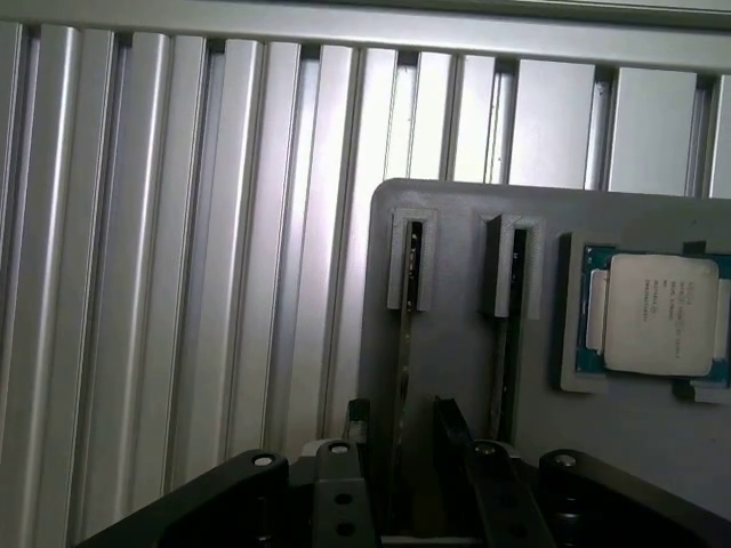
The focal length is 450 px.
- Of the spot at pixel <321, 35> and the loose processor at <657, 314>, which lies nearer to the camera?
- The loose processor at <657, 314>
- From this vantage point, how far off is the spot at pixel <185, 457>?
- Approximately 18.7 cm
- How much distance separates the camera from the ram at <401, 354>?
- Approximately 15.4 cm
